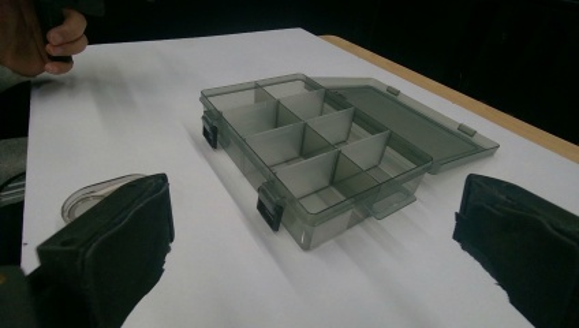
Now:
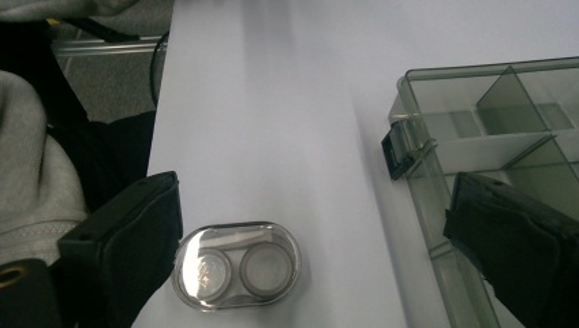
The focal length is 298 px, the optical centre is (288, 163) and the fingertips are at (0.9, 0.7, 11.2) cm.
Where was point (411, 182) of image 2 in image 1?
[226, 149]
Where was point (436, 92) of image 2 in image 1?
[225, 103]
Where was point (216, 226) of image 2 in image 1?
[93, 184]
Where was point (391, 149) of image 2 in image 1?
[207, 132]
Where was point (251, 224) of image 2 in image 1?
[120, 178]
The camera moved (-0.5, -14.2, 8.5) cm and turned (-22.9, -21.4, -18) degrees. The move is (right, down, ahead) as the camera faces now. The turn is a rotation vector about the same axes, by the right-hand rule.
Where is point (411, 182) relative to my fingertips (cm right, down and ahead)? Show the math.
Same point in image 1: (226, 149)
Lens distortion: small
Without the rotation = (226, 149) rotated by (22.9, 21.4, 18) degrees = (367, 18)
Disparity in y = 18 - 182 = -164 px
Pixels from centre = 18 - 163 = -145 px
Depth = (focal length * move down - pixels from centre * move ahead) / disparity = (298 * (-14.2) - (-145) * 8.5) / (-164) = (-4231.6 - (-1232.5)) / (-164) = -2999.1 / (-164) = 18.3 cm
Right of the camera = (x - centre x) * depth / focal length = (411 - 288) * 18.3 / 298 = 7.6 cm
Down from the camera = (y - centre y) * depth / focal length = (182 - 163) * 18.3 / 298 = 1.2 cm
Offset = (right, down, depth) - fingertips = (7.6, 1.2, 18.3) - (0.9, 0.7, 11.2) = (6.7, 0.5, 7.1) cm
If I closed now, would that point be between the fingertips? no
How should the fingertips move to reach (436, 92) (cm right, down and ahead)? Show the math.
Same point in image 1: (225, 103)
Lens distortion: small
Without the rotation = (225, 103) rotated by (22.9, 21.4, 18) degrees = (384, -42)
Disparity in y = -42 - 92 = -134 px
Pixels from centre = -42 - 163 = -205 px
Depth = (focal length * move down - pixels from centre * move ahead) / disparity = (298 * (-14.2) - (-205) * 8.5) / (-134) = (-4231.6 - (-1742.5)) / (-134) = -2489.1 / (-134) = 18.6 cm
Right of the camera = (x - centre x) * depth / focal length = (436 - 288) * 18.6 / 298 = 9.2 cm
Down from the camera = (y - centre y) * depth / focal length = (92 - 163) * 18.6 / 298 = -4.4 cm
Offset = (right, down, depth) - fingertips = (9.2, -4.4, 18.6) - (0.9, 0.7, 11.2) = (8.3, -5.1, 7.4) cm
If I closed now, would that point be between the fingertips? no
